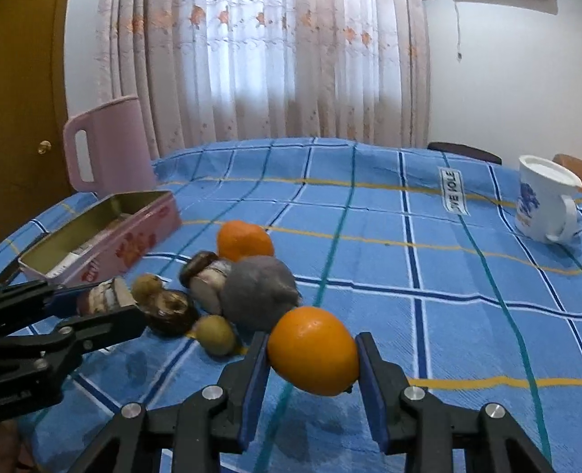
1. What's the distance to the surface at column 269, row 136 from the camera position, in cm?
I'd say 136.3cm.
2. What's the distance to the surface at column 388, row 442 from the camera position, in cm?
I'd say 5.6cm.
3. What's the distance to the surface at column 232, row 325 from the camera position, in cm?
I'd say 18.3cm.
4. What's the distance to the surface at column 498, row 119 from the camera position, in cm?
I'd say 168.7cm.
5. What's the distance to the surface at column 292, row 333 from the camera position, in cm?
I'd say 10.1cm.
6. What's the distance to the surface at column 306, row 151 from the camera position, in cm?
I'd say 46.6cm.
